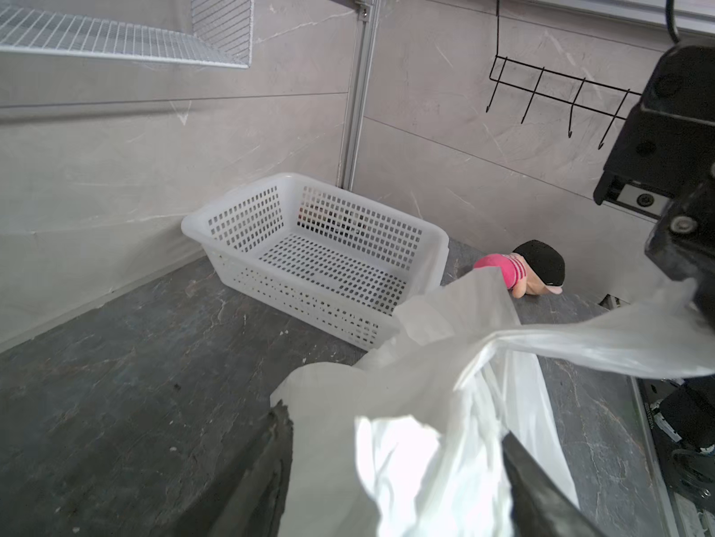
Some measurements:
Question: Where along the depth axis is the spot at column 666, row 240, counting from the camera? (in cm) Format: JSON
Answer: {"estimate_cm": 9.7}

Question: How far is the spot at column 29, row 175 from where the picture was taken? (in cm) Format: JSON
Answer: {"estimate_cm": 35.1}

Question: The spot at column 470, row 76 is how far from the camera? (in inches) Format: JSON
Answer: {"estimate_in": 24.9}

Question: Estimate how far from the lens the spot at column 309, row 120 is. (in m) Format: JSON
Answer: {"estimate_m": 0.700}

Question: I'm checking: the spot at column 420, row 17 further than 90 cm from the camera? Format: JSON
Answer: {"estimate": false}

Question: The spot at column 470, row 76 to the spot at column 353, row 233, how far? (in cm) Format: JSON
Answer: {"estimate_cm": 42.4}

